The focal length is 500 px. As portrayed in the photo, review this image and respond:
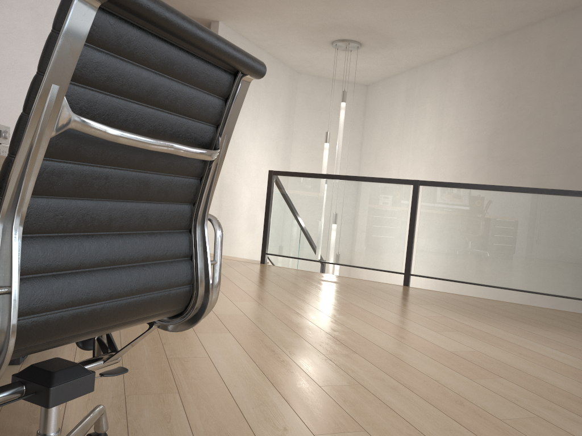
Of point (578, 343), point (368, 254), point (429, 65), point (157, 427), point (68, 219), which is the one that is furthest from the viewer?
point (429, 65)

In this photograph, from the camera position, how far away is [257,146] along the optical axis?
6959mm

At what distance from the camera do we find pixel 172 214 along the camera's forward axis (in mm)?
1022

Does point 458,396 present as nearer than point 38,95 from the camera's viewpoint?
No

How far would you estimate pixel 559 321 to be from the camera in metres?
3.70

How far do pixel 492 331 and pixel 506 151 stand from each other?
2.74 m

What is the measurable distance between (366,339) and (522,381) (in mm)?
780

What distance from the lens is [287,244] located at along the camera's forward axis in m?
5.28

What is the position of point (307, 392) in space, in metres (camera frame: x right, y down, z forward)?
(0.06, 0.65, 1.89)

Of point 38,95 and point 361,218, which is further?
point 361,218

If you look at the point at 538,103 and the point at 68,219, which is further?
the point at 538,103

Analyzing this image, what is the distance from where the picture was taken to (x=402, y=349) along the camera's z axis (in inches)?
102

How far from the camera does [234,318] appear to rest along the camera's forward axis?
9.54 feet

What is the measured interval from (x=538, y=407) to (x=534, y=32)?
4317 mm

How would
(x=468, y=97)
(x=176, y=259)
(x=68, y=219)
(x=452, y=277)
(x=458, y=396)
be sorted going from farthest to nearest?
(x=468, y=97) > (x=452, y=277) > (x=458, y=396) > (x=176, y=259) > (x=68, y=219)

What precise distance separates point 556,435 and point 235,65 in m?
1.62

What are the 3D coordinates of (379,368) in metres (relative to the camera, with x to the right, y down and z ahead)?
(0.40, 0.67, 2.25)

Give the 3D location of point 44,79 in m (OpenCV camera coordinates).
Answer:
(-0.32, -0.18, 0.66)

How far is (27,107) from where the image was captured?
2.17 ft

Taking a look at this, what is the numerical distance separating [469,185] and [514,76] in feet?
5.23

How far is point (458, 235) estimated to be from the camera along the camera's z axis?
456 cm

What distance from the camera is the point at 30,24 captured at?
2578mm

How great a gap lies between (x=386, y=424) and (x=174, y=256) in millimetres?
1032
